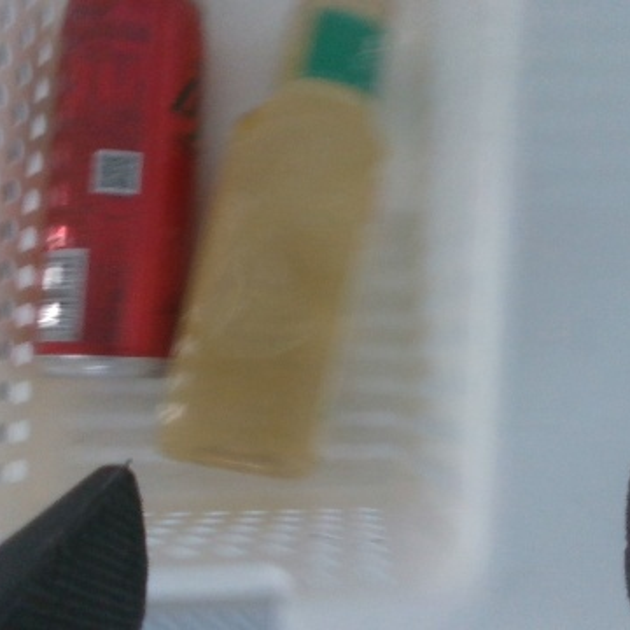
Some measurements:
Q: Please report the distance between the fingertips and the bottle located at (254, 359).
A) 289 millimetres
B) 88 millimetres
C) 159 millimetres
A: C
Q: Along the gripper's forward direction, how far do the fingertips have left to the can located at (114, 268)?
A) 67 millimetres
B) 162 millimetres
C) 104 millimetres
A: B
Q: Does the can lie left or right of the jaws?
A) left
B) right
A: A
